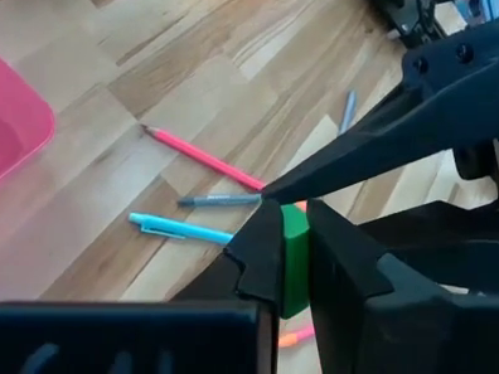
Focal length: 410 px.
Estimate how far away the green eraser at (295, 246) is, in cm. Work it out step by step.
Physical size ≈ 2.5 cm
Edge pixels: (294, 204), (297, 314)
Size in pixels = √((297 - 294)² + (314 - 204)²) = 110 px
Distance = focal length · physical size / size in pixels = 410 · 2.5 / 110 = 9.3 cm
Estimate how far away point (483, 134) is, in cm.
12.2
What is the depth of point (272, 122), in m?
0.425
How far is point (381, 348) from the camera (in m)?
0.054
